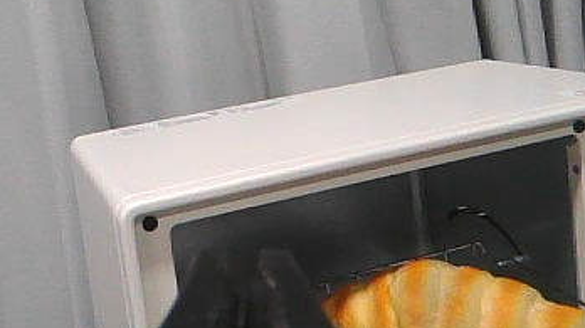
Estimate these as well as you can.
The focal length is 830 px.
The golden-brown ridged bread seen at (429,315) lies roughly 0.366m from the fingertips.
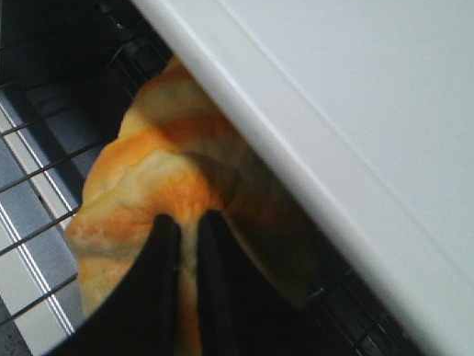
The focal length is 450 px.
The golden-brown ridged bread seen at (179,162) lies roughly 0.022m from the fingertips.
